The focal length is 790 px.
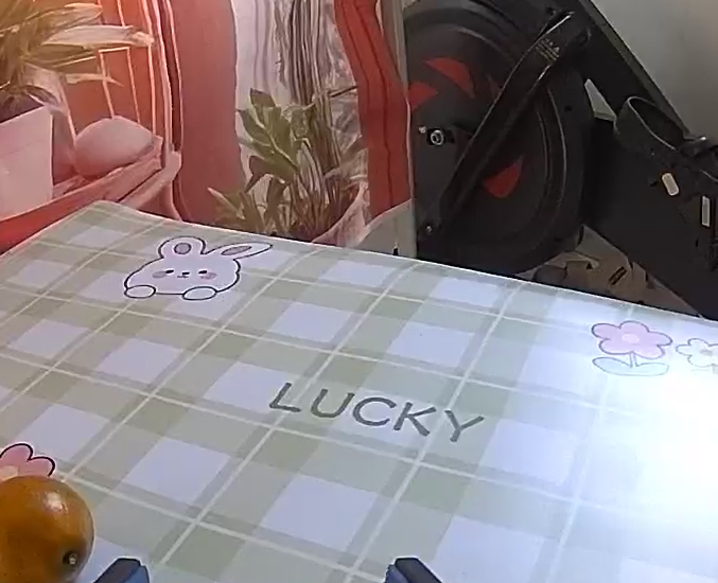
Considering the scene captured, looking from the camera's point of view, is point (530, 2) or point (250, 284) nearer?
point (250, 284)

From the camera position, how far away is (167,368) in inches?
14.42

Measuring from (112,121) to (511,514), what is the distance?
1.761 ft

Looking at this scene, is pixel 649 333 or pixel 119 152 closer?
pixel 649 333

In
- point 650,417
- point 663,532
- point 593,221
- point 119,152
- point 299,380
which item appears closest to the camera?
point 663,532

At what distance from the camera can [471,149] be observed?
1.194 meters

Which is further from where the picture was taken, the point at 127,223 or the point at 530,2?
the point at 530,2

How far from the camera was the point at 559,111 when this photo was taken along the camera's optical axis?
106.4cm

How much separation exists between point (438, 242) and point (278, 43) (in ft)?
1.706

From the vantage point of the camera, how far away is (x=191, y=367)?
368mm

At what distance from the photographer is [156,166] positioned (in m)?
0.728

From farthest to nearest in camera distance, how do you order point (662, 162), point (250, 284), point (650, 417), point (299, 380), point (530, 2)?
point (530, 2)
point (662, 162)
point (250, 284)
point (299, 380)
point (650, 417)

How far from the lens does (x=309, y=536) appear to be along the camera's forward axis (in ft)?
0.883

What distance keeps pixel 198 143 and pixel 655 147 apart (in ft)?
1.539

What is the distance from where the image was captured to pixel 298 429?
1.057 feet

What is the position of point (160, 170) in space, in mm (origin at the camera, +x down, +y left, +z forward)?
(-118, 187, 735)

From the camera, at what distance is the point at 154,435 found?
32.4 cm

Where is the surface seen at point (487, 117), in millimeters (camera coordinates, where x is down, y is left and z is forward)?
(-256, -189, 1131)

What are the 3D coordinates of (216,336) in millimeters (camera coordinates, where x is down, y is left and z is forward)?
(22, 71, 391)

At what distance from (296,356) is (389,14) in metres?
0.846

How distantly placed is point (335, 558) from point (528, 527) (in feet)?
0.228

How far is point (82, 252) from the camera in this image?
0.495 meters

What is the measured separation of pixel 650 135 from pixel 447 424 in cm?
56.1
